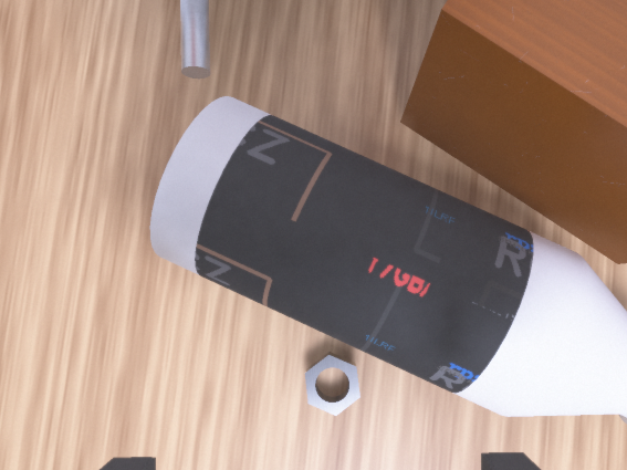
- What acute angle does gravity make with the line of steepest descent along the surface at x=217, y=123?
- roughly 60°
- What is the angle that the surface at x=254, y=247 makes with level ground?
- roughly 29°
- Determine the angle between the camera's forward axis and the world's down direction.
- roughly 7°
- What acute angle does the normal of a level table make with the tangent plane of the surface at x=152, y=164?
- roughly 90°
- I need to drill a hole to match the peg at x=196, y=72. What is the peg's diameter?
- roughly 1.0 centimetres
